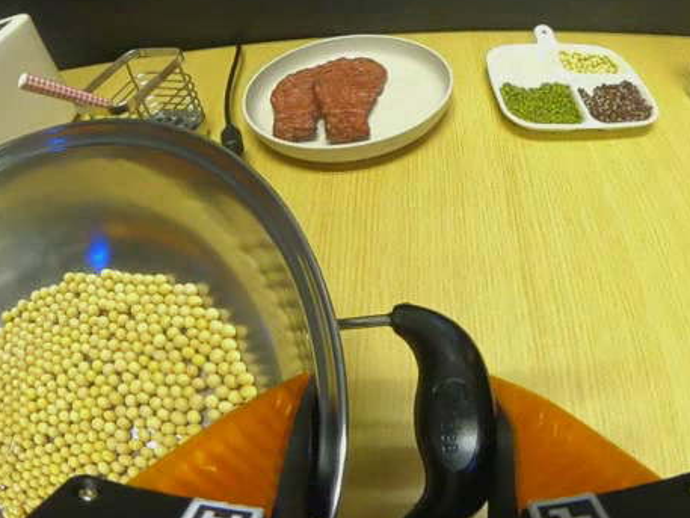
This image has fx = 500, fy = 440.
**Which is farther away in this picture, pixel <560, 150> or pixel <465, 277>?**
pixel <560, 150>

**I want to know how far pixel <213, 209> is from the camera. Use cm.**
approximately 19.3 cm

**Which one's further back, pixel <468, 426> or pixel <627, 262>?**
pixel <627, 262>

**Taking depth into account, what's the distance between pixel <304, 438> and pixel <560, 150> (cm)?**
approximately 37.3 cm

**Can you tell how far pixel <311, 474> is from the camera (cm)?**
approximately 10.3 cm

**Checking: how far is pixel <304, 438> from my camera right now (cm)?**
approximately 11.0 cm

